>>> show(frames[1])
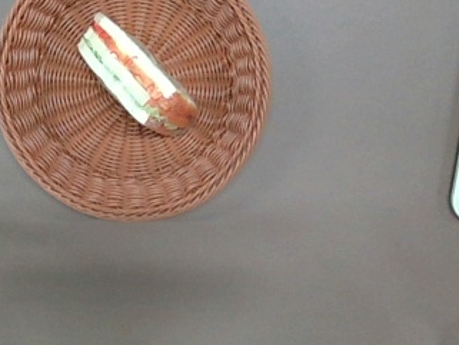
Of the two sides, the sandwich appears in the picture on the left.
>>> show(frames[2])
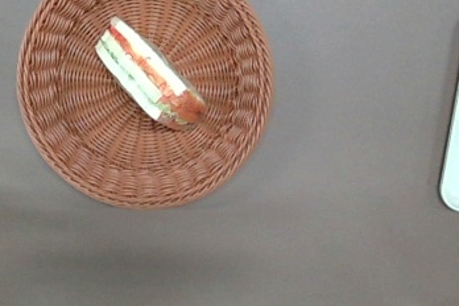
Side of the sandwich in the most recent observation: left.
